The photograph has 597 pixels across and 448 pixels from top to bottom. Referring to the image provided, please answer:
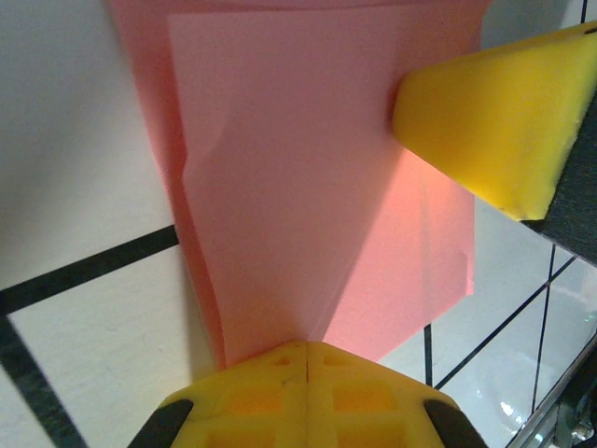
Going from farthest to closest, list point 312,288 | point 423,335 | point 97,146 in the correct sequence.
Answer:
point 423,335 > point 312,288 > point 97,146

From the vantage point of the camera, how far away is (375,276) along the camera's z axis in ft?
0.341

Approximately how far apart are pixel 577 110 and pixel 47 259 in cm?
8.9

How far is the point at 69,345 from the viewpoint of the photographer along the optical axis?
0.061 m

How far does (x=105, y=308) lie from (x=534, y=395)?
256 mm

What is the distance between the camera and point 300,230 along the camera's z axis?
8.4 cm

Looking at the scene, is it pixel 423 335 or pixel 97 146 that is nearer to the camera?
pixel 97 146

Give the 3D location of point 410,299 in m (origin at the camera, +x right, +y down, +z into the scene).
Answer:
(0.036, 0.023, 0.117)

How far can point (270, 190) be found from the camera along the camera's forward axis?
7.7 cm

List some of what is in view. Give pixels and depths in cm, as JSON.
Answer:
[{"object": "paper", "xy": [308, 178], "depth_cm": 8.1}]

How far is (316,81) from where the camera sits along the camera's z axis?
77 millimetres

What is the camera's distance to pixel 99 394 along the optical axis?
66mm

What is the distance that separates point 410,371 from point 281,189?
0.090 m

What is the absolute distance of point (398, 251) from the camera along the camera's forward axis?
0.108 meters

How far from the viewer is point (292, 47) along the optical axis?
0.072 metres

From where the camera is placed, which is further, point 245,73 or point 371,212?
point 371,212

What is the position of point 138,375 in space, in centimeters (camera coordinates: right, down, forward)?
(-3.0, 2.9, 7.0)
